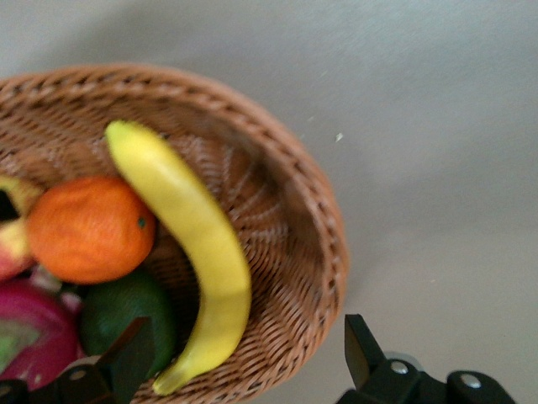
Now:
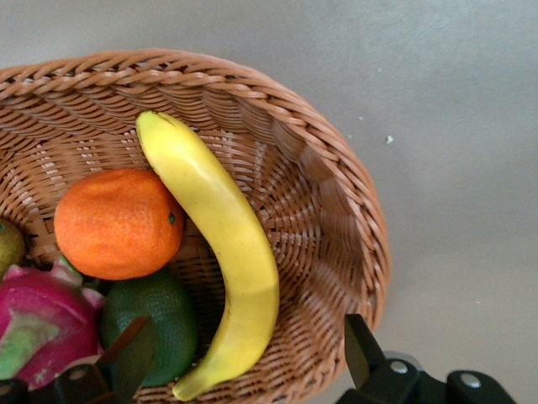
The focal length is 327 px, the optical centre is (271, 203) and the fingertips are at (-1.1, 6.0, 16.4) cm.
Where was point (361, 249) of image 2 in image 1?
[321, 245]
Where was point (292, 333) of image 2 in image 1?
[265, 325]
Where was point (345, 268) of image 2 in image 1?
[310, 261]
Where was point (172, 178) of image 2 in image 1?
[140, 184]
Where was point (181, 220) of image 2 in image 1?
[153, 223]
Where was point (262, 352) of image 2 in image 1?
[237, 344]
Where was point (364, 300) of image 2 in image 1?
[326, 291]
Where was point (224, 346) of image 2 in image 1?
[200, 342]
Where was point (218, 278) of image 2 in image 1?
[193, 276]
